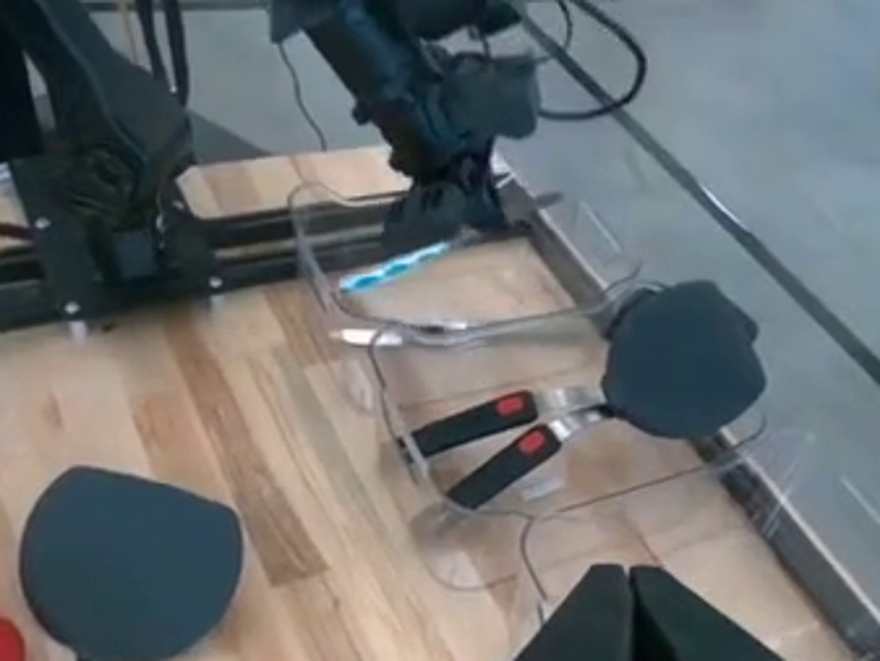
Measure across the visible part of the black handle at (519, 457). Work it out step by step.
Real size: about 8.6 cm
Edges: (457, 504), (553, 432)
Size in pixels = sqrt((553 - 457)^2 + (504 - 432)^2) = 120 px
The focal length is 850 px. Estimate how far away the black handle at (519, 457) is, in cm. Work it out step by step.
Distance = focal length * real size / size in pixels = 850 * 8.6 / 120 = 60.9 cm
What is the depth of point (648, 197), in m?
2.642
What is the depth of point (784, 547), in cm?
66.1
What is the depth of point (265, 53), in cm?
258.5
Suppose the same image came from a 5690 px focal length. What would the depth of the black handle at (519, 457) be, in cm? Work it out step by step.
Distance = focal length * real size / size in pixels = 5690 * 8.6 / 120 = 407.8 cm
